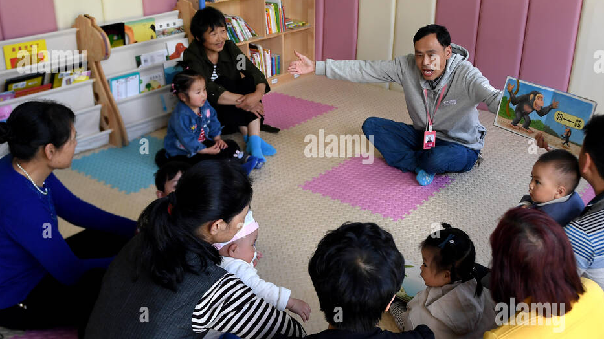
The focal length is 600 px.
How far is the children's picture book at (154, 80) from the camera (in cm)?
398.6
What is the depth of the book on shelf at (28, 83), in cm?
336.9
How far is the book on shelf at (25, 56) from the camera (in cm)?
337.7
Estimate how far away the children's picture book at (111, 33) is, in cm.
375.5
